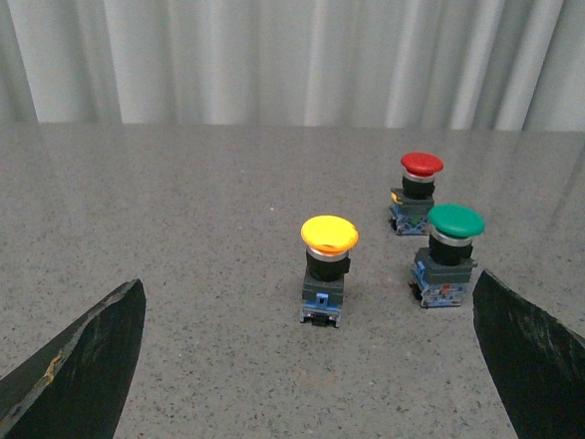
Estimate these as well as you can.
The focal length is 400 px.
Increasing the gripper's distance from the yellow button at (328, 268) requires a lateral move to the left.
Since the green-capped button at (447, 253) won't move, the yellow button at (328, 268) must go to the right in the image to meet it.
